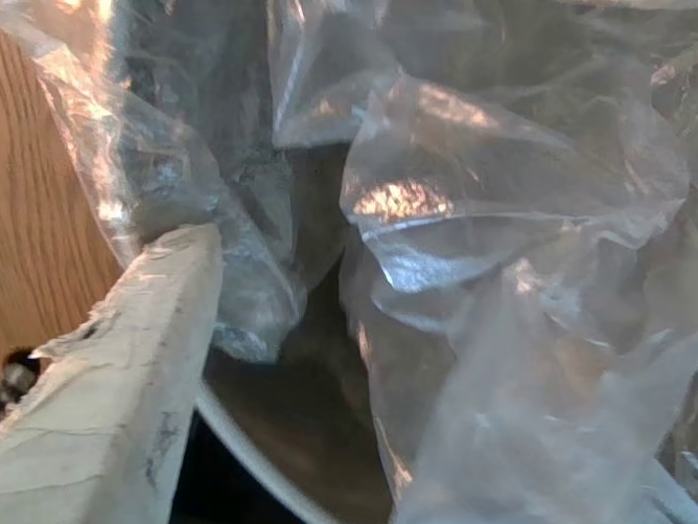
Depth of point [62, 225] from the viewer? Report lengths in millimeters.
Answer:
Roughly 538 mm.
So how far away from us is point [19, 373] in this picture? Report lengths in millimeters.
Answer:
The camera is 455 mm from point [19, 373].
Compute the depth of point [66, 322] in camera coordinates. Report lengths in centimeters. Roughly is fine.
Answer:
Estimated at 60 cm.
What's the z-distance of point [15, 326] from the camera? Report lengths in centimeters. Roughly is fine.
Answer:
I'd estimate 62 cm.
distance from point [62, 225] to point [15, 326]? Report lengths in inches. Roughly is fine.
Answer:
About 6 in apart.
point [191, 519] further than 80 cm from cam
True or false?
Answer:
false
